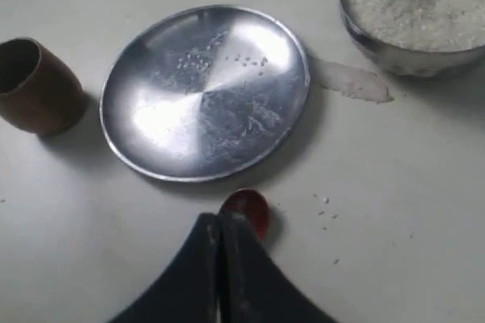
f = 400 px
Prompt: Give me the in-plane correction for aiming the gripper at the bowl at (396, 60). Use millimetres.
Response: 129 mm right, 20 mm up.

Prompt: How close are the fingertips to the cup at (56, 107), distance-wise? Use millimetres.
Response: 286 mm.

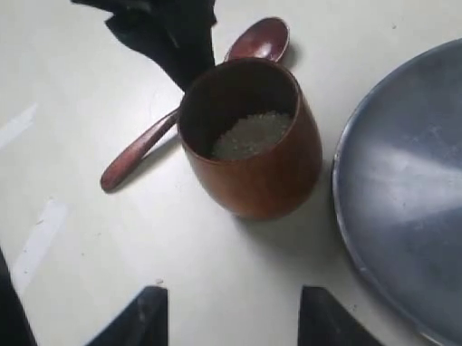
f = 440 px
Prompt: Give me the in-plane correction for aiming the gripper at the spoon at (266, 40). Use millimetres.
Response: 25 mm right, 66 mm up.

Prompt: How close are the fingertips to the cup at (266, 185), distance-wise? Use millimetres.
Response: 108 mm.

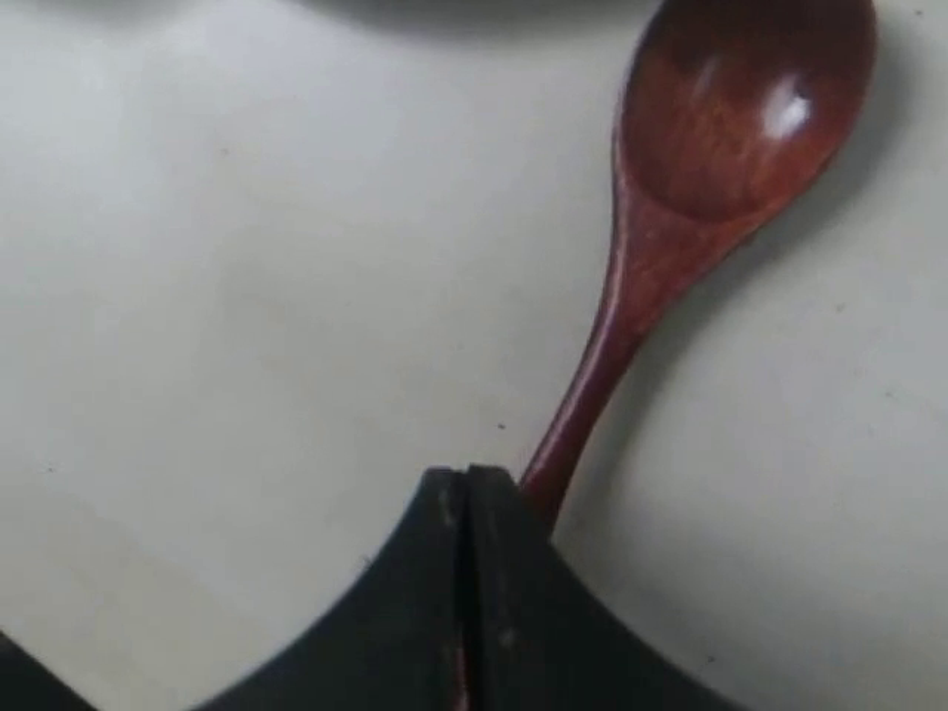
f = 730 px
Prompt: Give me the in-plane correction for aiming the gripper at the spoon at (745, 89). Use millimetres.
Response: 48 mm right, 66 mm up.

